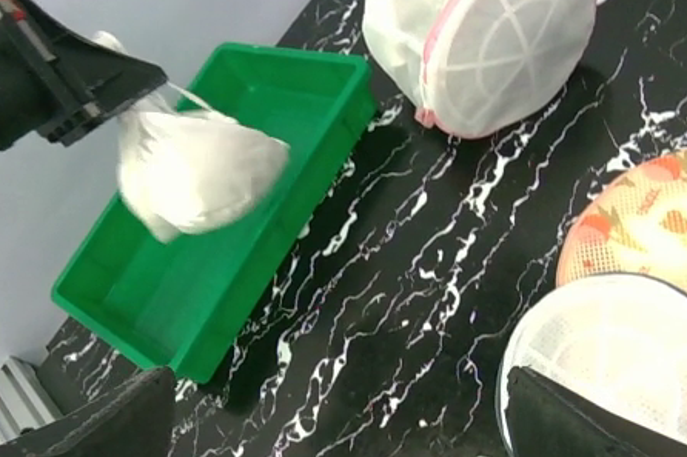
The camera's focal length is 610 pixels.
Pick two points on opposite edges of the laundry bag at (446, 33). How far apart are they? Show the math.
True span ≈ 19.9 cm
Edge pixels: (364, 33), (590, 33)
Span in pixels = 590 − 364 = 226 px
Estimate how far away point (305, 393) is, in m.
0.536
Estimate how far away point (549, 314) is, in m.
0.423
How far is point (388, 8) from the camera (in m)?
0.536
